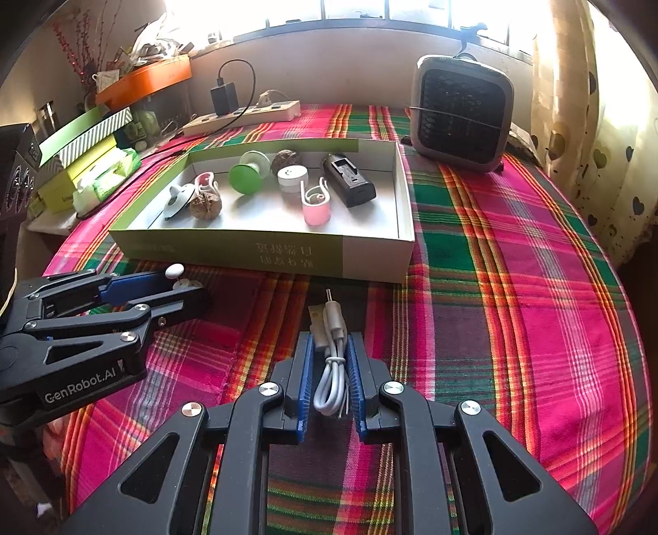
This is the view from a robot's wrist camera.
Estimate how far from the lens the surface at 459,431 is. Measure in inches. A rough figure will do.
~2 in

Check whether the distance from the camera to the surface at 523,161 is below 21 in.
yes

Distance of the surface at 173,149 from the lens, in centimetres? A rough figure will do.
~39 cm

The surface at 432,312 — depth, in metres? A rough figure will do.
~0.14 m

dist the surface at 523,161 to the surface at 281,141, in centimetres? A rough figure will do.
~38 cm

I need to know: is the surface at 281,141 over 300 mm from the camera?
no

